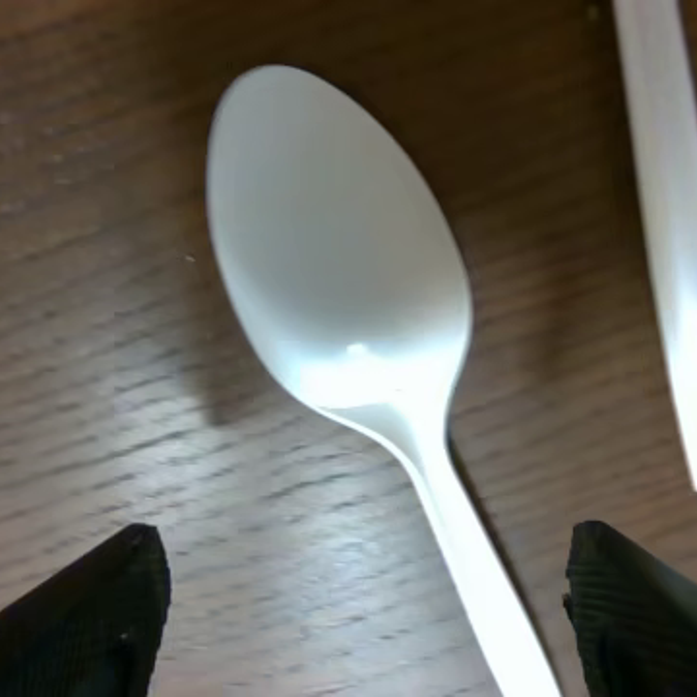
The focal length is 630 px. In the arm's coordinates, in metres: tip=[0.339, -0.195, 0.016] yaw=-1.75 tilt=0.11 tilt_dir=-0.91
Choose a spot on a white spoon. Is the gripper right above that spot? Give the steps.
White spoon: at (343, 272)
Going straight down, the gripper lands at: (345, 476)
Offset right in the image ~ -0.001 m
Offset up in the image ~ 0.043 m
Image right, in the arm's axes = (cos(yaw), sin(yaw)) = (cos(-1.75), sin(-1.75)) = (-0.178, -0.984)
Image up, in the arm's axes = (-sin(yaw), cos(yaw)) = (0.984, -0.178)
Move = offset right * image right + offset up * image up = -0.001 * (-0.178, -0.984) + 0.043 * (0.984, -0.178) = (0.042, -0.007) m
Target = tip + move = (0.339, -0.195) + (0.042, -0.007) = (0.381, -0.202) m
Length of the move = sqrt(0.042**2 + (-0.007)**2) = 0.043 m
Lined up (within 0.02 m)? 0.043 >= 0.02, so no
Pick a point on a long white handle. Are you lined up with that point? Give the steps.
Long white handle: at (668, 151)
Going straight down, the gripper lands at: (345, 476)
Offset right in the image ~ 0.050 m
Offset up in the image ~ 0.060 m
Image right, in the arm's axes = (cos(yaw), sin(yaw)) = (cos(-1.75), sin(-1.75)) = (-0.178, -0.984)
Image up, in the arm's axes = (-sin(yaw), cos(yaw)) = (0.984, -0.178)
Move = offset right * image right + offset up * image up = 0.050 * (-0.178, -0.984) + 0.060 * (0.984, -0.178) = (0.050, -0.060) m
Target = tip + move = (0.339, -0.195) + (0.050, -0.060) = (0.389, -0.255) m
Length of the move = sqrt(0.050**2 + (-0.060)**2) = 0.078 m
Lined up (within 0.02 m)? 0.078 >= 0.02, so no
